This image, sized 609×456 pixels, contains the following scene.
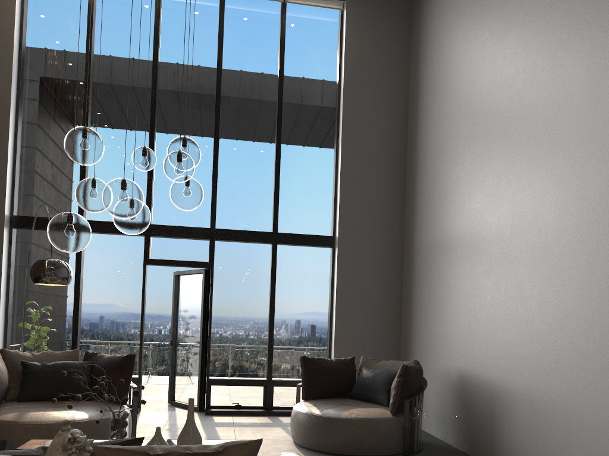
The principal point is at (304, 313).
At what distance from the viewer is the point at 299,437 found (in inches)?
206

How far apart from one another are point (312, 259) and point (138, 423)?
126 inches

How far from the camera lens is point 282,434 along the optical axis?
5.83 meters

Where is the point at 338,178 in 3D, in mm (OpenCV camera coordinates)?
(480, -1888, 7311)

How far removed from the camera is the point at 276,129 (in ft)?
24.1

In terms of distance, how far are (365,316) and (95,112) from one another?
180 inches

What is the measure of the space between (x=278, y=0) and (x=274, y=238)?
11.0 ft

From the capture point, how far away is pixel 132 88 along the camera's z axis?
23.2ft

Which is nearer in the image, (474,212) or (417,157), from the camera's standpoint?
(474,212)

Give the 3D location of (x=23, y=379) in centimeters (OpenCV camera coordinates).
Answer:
(-268, 64, 497)

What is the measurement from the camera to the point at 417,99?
23.2ft

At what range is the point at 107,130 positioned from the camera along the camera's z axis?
7007 mm

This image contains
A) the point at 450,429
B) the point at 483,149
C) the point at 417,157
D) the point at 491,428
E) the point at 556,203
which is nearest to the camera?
the point at 556,203

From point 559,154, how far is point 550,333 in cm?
138

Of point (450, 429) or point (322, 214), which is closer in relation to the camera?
point (450, 429)

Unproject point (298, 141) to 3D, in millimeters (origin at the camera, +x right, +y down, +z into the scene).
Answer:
(-81, -2442, 7420)

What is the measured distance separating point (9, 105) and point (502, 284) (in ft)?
20.6

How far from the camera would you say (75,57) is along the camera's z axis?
6960mm

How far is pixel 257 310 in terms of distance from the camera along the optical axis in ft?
23.9

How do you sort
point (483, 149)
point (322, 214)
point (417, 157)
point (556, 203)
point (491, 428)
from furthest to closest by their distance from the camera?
point (322, 214), point (417, 157), point (483, 149), point (491, 428), point (556, 203)

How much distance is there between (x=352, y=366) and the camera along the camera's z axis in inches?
244

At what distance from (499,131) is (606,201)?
1708 mm

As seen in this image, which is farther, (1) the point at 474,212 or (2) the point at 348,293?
(2) the point at 348,293
